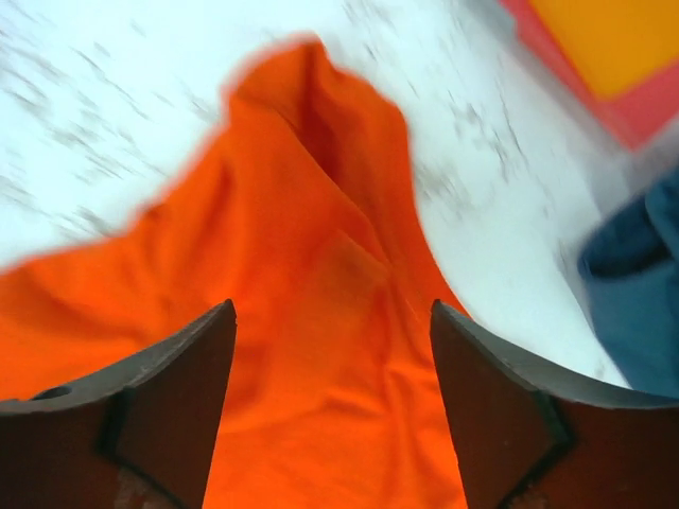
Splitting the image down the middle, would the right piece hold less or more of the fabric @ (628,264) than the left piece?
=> more
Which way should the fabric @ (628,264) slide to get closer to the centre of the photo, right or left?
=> left
